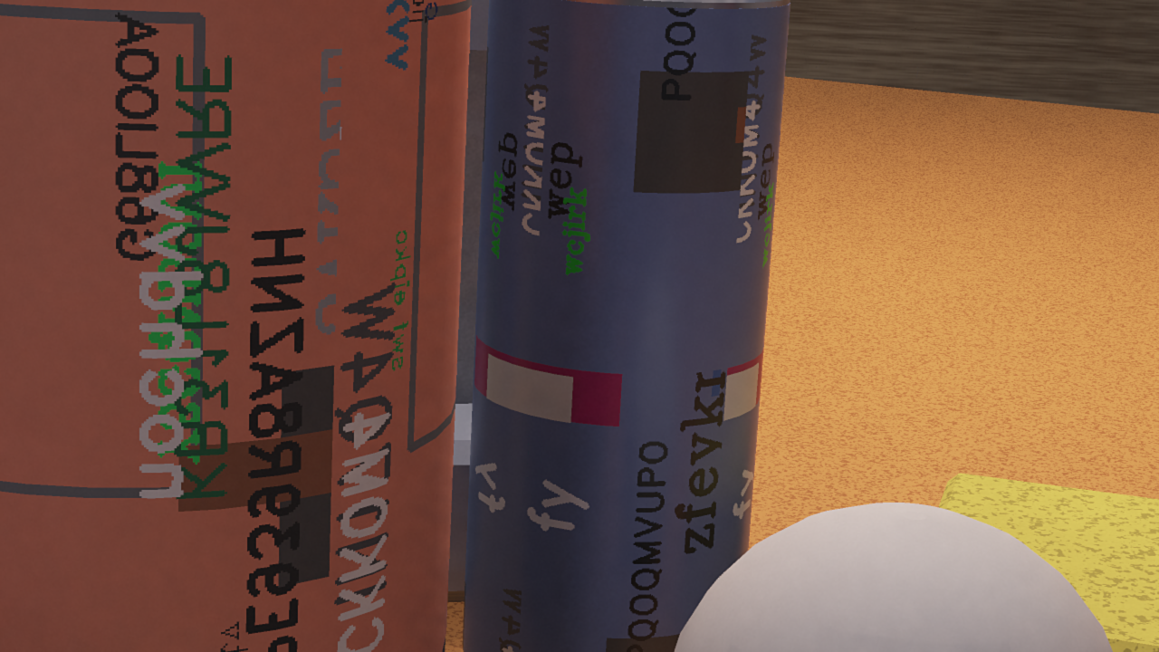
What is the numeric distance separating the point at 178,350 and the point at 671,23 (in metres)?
0.12

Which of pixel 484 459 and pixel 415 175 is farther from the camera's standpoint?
pixel 484 459

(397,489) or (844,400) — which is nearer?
(397,489)

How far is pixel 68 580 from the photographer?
245 millimetres

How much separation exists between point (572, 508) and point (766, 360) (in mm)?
280

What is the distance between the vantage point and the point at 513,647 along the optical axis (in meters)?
0.36

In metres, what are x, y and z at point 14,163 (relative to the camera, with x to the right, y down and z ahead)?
(-0.065, -0.019, 0.233)

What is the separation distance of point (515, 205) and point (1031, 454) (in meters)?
0.24

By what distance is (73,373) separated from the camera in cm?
23.9

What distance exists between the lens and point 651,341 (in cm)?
34.4

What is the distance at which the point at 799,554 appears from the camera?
0.27 metres

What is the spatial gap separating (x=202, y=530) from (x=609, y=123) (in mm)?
118

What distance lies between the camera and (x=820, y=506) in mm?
490

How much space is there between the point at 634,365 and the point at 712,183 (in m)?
0.03

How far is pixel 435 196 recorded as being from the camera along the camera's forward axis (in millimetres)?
263

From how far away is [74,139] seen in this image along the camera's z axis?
23.2 cm

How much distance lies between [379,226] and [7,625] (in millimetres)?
67

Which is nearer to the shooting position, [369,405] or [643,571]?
[369,405]

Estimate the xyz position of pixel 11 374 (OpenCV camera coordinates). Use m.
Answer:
(-0.068, 0.006, 0.239)

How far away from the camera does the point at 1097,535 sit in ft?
1.26

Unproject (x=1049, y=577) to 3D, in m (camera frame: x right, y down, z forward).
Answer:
(0.064, 0.034, 0.275)

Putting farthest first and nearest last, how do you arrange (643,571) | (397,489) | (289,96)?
1. (643,571)
2. (397,489)
3. (289,96)

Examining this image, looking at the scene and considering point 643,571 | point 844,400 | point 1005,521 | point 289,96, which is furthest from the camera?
point 844,400
